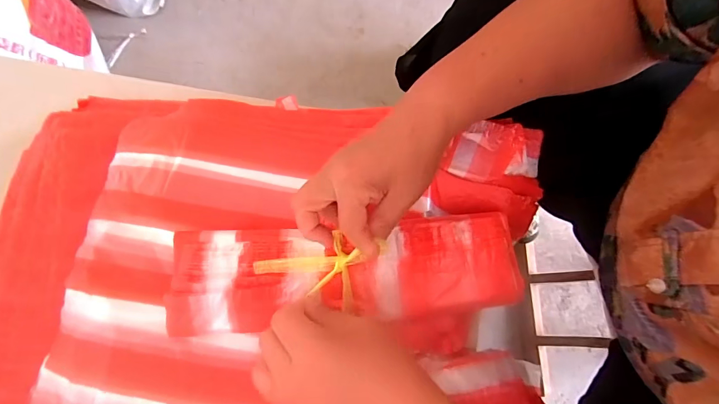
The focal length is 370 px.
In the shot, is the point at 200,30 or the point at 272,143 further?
the point at 200,30

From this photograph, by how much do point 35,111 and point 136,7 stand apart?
0.71 meters

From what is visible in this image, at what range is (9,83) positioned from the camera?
18.58 inches

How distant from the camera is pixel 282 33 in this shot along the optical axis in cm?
101.4

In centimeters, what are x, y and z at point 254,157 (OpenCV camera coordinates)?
(-10.9, -4.6, 38.4)

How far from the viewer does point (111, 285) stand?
1.115ft

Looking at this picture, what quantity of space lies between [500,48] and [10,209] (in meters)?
0.50

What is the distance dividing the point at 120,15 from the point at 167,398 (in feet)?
3.67

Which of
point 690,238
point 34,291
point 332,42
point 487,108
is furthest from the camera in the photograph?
point 332,42

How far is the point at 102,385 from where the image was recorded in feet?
1.06

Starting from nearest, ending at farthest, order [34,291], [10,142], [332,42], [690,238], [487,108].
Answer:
[690,238] → [487,108] → [34,291] → [10,142] → [332,42]

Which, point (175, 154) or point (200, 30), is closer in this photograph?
point (175, 154)

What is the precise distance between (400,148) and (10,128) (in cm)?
52.1

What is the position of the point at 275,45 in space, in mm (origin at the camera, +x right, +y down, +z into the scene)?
(-225, -422, 993)

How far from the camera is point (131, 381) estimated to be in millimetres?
323

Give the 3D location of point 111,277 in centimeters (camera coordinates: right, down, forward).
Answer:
(-23.0, 7.0, 34.1)

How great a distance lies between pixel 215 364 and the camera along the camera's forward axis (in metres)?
0.33

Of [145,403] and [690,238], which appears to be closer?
[690,238]

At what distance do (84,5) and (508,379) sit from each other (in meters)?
1.31

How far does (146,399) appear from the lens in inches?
12.62

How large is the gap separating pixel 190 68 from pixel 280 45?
0.24 m

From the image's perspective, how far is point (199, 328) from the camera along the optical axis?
323 mm

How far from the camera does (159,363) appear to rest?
328mm
